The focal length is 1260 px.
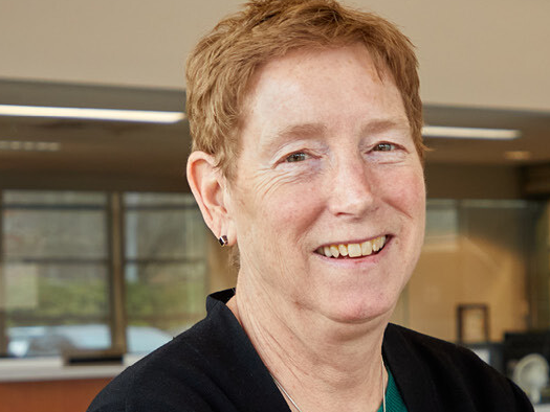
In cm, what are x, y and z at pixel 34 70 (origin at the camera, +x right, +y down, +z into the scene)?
(-99, -56, 518)

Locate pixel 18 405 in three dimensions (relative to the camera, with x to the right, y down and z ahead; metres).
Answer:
(-1.25, 0.97, 6.22)

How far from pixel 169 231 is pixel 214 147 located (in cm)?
736

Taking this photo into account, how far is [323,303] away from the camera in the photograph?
1318mm

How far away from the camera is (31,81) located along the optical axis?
5.21 meters

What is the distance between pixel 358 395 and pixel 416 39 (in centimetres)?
485

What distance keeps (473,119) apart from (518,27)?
666mm

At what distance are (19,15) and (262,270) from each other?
4.01 meters

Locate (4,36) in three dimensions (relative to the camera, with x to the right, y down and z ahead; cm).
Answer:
(-110, -69, 512)

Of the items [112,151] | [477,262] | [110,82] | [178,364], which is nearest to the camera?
[178,364]

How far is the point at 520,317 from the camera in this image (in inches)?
420

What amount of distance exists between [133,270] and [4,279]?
99 centimetres

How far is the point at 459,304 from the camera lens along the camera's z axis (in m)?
10.7

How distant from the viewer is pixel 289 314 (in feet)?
4.43

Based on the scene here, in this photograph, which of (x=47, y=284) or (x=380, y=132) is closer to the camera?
(x=380, y=132)

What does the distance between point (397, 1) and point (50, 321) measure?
350 cm

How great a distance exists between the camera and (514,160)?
10.6 m

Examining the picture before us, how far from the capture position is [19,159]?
7.81m

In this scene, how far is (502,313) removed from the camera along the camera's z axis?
10.7m

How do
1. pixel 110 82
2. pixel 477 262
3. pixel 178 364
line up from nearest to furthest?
1. pixel 178 364
2. pixel 110 82
3. pixel 477 262

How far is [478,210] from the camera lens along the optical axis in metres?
11.0

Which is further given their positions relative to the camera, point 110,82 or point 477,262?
point 477,262
